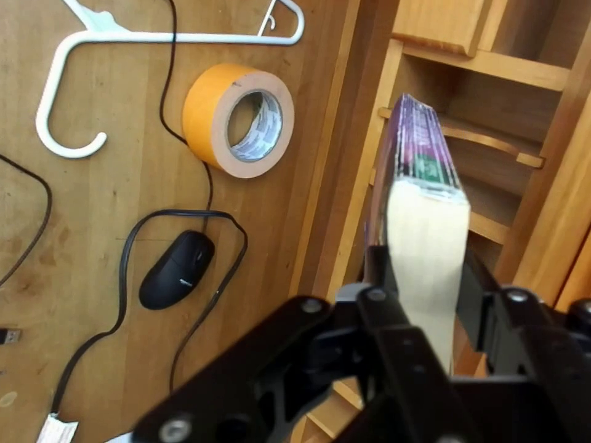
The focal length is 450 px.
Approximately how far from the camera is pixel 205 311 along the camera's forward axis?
0.63m

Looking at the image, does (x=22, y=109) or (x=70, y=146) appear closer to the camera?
(x=22, y=109)

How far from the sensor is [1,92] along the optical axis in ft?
1.21

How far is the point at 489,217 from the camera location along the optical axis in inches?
16.04

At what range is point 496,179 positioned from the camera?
53.3 centimetres

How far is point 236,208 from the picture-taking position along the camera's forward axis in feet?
1.96

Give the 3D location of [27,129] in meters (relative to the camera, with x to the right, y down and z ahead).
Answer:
(-0.217, -0.075, 0.392)

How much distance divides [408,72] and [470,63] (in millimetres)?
79

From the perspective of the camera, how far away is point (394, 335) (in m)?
0.10

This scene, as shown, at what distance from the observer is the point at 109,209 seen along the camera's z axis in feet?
1.55

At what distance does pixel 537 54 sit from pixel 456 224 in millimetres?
414

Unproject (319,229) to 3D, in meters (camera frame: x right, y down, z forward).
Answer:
(0.038, 0.013, 0.711)

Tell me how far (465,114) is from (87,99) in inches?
16.36

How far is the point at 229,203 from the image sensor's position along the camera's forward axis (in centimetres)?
58.5

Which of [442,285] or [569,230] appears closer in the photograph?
[442,285]

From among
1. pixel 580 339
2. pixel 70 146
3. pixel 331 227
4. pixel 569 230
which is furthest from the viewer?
pixel 331 227

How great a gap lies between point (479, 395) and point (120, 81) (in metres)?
0.43

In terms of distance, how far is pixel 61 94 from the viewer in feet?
1.31

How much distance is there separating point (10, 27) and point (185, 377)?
479 millimetres

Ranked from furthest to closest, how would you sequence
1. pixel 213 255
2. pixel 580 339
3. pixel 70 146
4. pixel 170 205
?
pixel 213 255 → pixel 170 205 → pixel 70 146 → pixel 580 339

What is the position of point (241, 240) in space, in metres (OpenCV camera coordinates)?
(-0.073, 0.026, 0.625)

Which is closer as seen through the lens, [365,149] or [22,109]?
[22,109]

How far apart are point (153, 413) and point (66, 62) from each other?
383 mm
